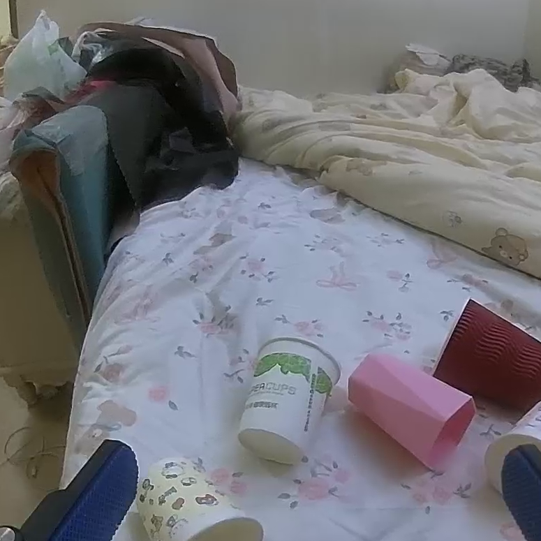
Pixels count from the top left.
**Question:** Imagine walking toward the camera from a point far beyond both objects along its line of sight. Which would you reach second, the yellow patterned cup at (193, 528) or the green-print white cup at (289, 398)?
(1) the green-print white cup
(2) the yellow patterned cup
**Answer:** 2

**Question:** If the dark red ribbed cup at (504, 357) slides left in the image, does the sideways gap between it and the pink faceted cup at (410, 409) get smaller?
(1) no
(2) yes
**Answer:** 2

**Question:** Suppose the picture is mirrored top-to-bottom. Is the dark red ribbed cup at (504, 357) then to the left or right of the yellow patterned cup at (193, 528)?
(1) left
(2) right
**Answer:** 2

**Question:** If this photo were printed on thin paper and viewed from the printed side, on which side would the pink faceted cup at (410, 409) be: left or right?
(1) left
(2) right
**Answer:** 2

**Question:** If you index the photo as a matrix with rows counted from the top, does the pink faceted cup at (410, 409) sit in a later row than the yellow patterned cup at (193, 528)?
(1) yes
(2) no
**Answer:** 2

